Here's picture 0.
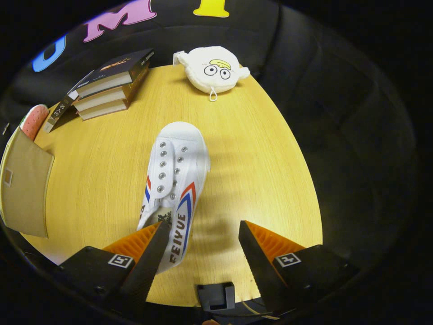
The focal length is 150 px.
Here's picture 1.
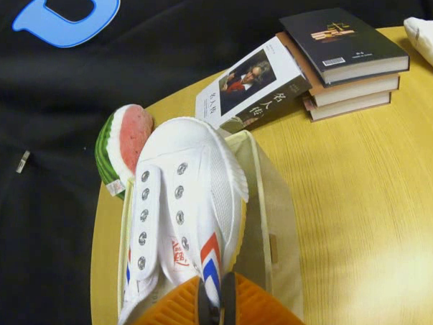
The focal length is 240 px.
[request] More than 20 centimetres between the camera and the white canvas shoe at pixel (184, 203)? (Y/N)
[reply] N
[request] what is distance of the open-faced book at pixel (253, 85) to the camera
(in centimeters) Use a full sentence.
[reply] The open-faced book at pixel (253, 85) sits 41.2 centimetres from the camera.
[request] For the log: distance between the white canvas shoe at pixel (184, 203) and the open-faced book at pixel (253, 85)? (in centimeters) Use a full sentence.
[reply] The Euclidean distance from the white canvas shoe at pixel (184, 203) to the open-faced book at pixel (253, 85) measures 34.0 centimetres.
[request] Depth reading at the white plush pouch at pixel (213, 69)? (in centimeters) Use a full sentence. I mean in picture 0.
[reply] The white plush pouch at pixel (213, 69) is at a depth of 27.6 centimetres.
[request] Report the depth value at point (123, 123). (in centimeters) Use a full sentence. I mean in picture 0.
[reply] From where the picture was taken, point (123, 123) is about 28.7 centimetres away.
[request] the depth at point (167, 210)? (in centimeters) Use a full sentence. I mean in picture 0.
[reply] The distance between the camera and point (167, 210) comes out to 16.2 centimetres.
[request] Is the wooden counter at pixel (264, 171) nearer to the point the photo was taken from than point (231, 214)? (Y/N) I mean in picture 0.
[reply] N
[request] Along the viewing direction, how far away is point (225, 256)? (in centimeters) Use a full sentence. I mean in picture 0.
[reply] From the look of it, point (225, 256) is 17.0 centimetres from the camera.
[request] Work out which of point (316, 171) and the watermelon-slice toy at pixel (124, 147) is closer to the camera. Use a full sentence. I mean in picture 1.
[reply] Of point (316, 171) and the watermelon-slice toy at pixel (124, 147), the shallower in depth is point (316, 171).
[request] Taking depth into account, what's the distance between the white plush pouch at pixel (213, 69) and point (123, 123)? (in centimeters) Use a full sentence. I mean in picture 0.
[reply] From the white plush pouch at pixel (213, 69) to point (123, 123) it is 25.3 centimetres.
